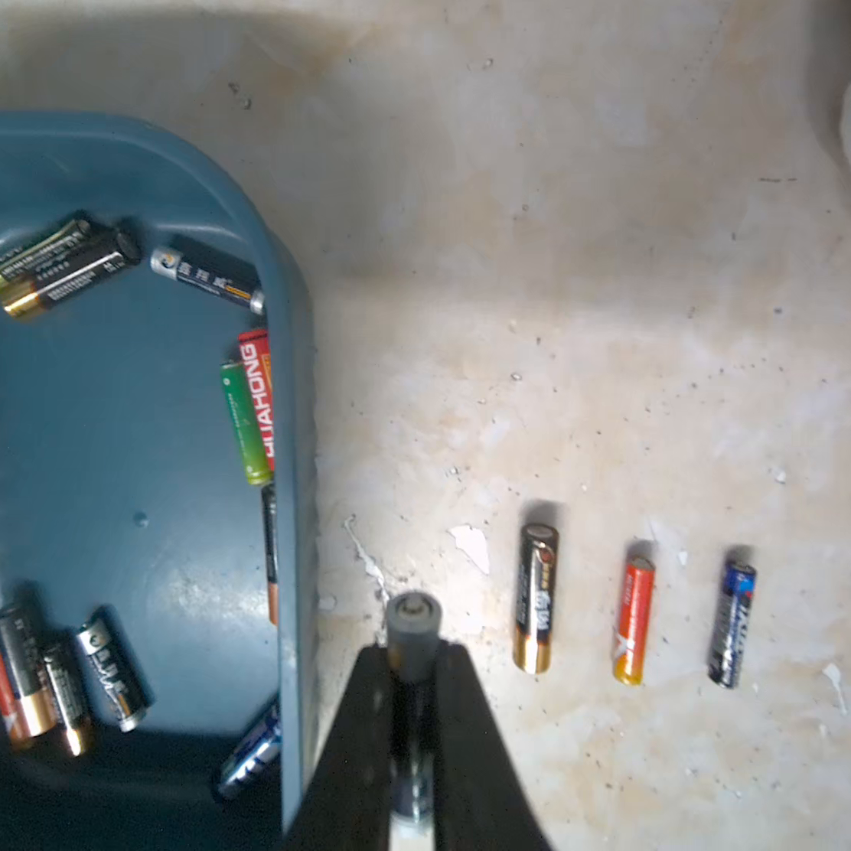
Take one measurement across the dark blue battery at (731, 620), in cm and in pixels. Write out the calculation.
True size ≈ 4.3 cm
Endpoints: (720, 684), (743, 562)
Apparent size = √((743 − 720)² + (684 − 562)²) = 124 px
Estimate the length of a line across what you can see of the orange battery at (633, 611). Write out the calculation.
True size ≈ 4.5 cm
Endpoints: (625, 683), (640, 557)
Apparent size = √((640 − 625)² + (683 − 557)²) = 127 px
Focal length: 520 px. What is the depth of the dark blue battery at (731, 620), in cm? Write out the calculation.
Distance from the camera = focal length × true size / apparent size = 520 × 4.3 / 124 = 18.0 cm
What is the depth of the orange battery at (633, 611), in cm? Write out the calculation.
Distance from the camera = focal length × true size / apparent size = 520 × 4.5 / 127 = 18.4 cm
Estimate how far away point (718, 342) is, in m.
0.181
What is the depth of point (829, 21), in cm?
16.6
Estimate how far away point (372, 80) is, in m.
0.179
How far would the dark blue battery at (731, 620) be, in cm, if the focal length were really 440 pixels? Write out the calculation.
Distance from the camera = focal length × true size / apparent size = 440 × 4.3 / 124 = 15.3 cm
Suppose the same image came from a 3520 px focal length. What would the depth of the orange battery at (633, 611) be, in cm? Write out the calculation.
Distance from the camera = focal length × true size / apparent size = 3520 × 4.5 / 127 = 124.7 cm
